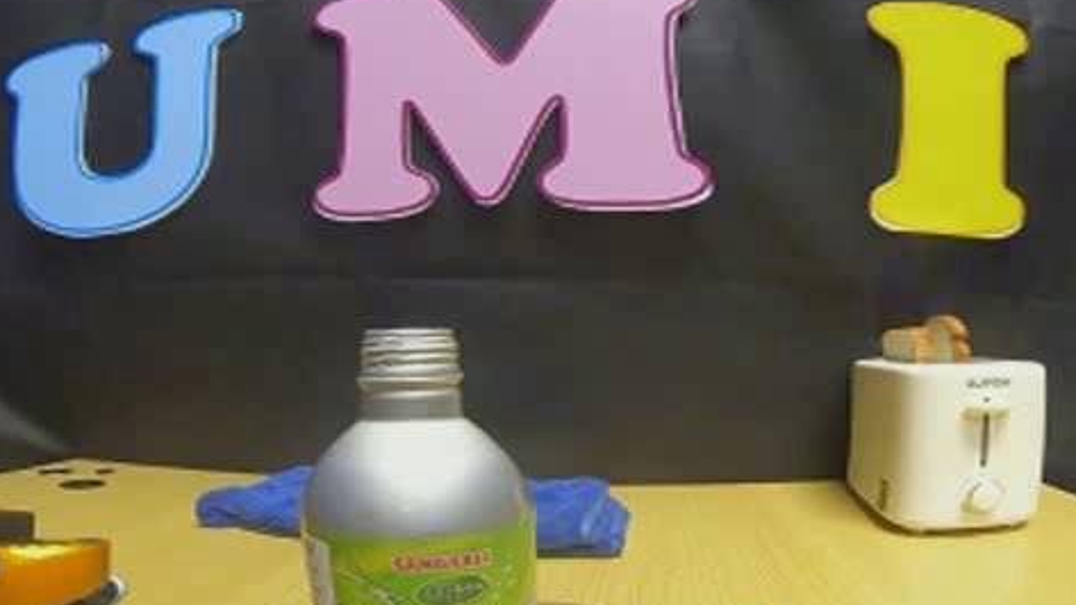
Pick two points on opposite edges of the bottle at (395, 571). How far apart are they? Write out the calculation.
True size ≈ 6.1 cm
Edge pixels: (310, 575), (533, 565)
Apparent size = √((533 - 310)² + (575 - 565)²) = 223 px
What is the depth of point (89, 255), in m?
0.660
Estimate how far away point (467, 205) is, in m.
0.645
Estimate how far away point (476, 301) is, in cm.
66.4
